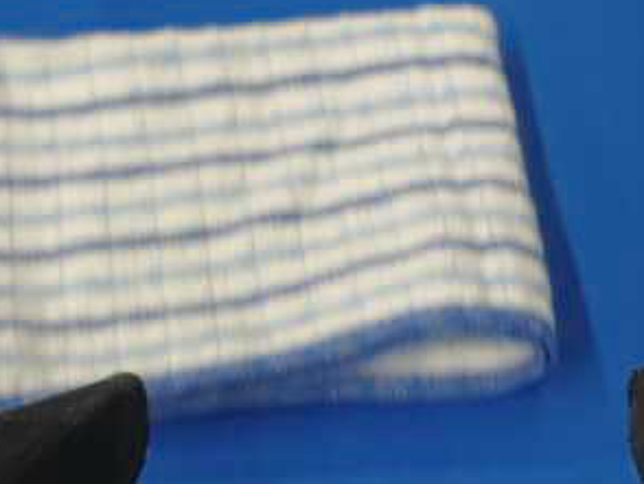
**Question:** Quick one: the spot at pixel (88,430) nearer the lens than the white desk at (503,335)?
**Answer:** I can't tell, because I don't see any white desk.

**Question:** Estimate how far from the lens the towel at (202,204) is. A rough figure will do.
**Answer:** 401 millimeters

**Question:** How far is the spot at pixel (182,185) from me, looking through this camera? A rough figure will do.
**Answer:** 406 millimeters

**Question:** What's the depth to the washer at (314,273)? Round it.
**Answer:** This image doesn't seem to have a washer in it.

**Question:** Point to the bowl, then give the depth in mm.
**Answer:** I'd need a view that shows the bowl, and this one doesn't.

